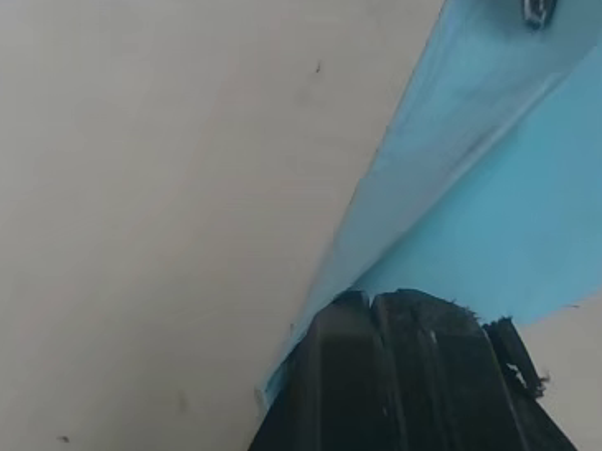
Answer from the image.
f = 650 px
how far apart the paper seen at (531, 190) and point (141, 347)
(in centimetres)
I'd say 6.8 cm.
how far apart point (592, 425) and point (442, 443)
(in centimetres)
I'd say 4.5 cm.
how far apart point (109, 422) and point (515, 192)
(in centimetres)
I'd say 7.3 cm.
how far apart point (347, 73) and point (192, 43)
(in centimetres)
I'd say 3.2 cm.
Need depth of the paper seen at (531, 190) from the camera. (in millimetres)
109 mm from the camera.
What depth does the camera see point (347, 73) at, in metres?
Roughly 0.128 m.
